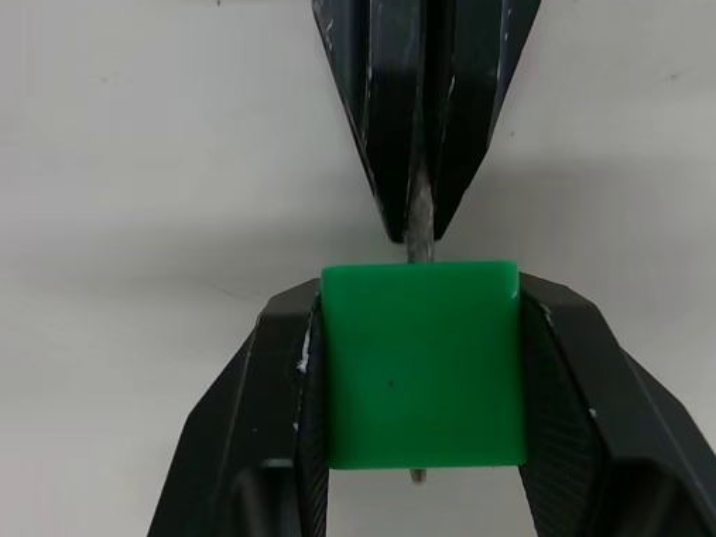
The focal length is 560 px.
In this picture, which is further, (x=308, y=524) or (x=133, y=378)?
(x=133, y=378)

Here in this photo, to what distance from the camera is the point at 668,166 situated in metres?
0.100

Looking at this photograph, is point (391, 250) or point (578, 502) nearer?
point (578, 502)

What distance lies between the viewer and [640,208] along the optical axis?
3.91 inches

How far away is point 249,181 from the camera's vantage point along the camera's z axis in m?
0.100

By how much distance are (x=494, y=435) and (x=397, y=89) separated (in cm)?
5.1

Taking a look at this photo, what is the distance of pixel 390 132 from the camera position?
8.0 cm

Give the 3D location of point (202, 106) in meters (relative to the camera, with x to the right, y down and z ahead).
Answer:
(-0.028, -0.030, 0.100)

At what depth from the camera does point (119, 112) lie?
101 mm

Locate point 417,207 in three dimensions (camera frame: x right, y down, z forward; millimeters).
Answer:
(9, -10, 86)

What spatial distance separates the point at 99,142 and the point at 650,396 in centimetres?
9.7

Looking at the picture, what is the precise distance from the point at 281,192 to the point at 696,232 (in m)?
0.076

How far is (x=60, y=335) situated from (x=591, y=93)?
4.24 inches

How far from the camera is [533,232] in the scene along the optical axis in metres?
0.099

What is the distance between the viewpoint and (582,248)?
0.099 m

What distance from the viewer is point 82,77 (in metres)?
0.100

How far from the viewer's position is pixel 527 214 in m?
0.099

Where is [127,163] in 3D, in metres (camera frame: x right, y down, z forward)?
(-0.042, -0.019, 0.101)

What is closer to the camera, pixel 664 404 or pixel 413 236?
pixel 664 404

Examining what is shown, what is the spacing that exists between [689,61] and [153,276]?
10.7cm

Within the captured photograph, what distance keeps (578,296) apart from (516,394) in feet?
0.055
